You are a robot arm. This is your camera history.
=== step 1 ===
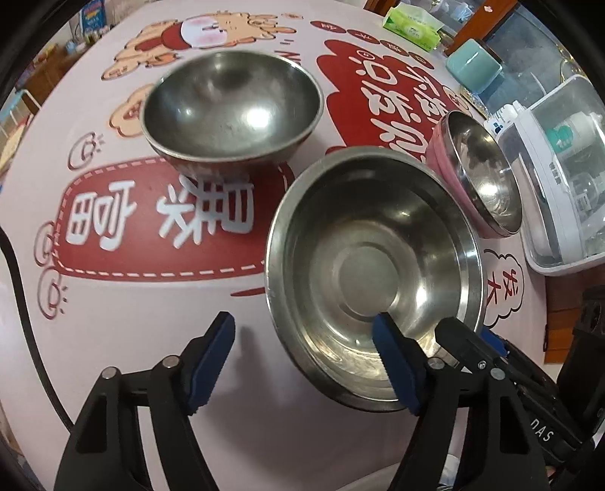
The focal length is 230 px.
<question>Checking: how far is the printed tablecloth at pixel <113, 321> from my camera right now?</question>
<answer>Approx. 115 mm</answer>
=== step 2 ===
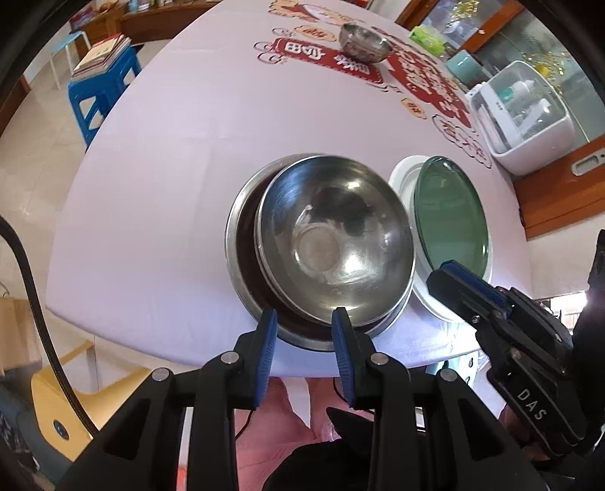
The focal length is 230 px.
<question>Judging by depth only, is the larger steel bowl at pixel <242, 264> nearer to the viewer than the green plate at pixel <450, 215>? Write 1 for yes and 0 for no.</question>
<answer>1</answer>
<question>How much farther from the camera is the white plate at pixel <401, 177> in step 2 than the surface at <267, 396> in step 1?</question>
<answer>114 mm</answer>
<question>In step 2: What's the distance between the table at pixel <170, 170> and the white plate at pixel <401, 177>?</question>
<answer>Approx. 250 mm</answer>
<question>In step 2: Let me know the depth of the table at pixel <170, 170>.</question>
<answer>Approx. 191 mm</answer>
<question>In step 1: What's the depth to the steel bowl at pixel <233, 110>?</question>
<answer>Approx. 131 mm</answer>
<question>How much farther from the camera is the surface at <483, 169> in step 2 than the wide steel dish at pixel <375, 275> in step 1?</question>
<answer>210 mm</answer>
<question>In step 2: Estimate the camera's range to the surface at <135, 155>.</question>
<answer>Approx. 181 mm</answer>
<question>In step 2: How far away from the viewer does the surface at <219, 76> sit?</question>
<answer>Approx. 230 mm</answer>
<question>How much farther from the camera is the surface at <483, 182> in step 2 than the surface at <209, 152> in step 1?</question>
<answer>230 mm</answer>
